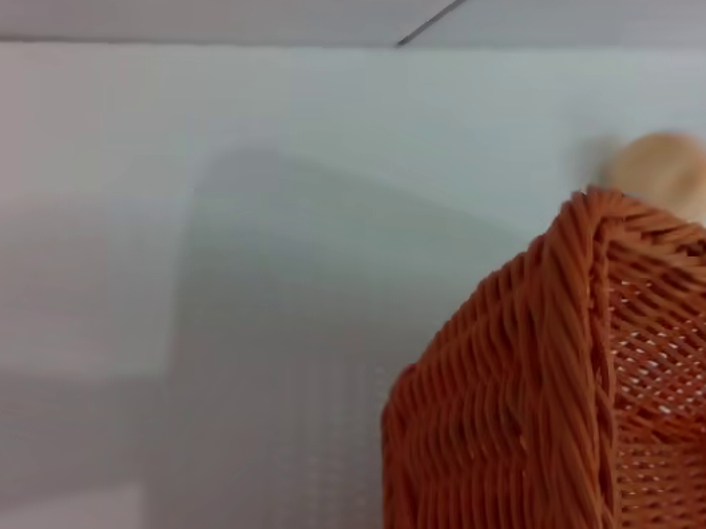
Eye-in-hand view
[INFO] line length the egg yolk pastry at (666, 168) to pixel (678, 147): 15 millimetres
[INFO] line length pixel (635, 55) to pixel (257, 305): 319 millimetres
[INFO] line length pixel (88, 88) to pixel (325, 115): 103 millimetres
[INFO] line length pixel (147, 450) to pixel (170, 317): 47 millimetres
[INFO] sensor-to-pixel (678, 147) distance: 427 millimetres
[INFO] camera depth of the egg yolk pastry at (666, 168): 423 millimetres
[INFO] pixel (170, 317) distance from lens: 293 millimetres
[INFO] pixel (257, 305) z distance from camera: 314 millimetres
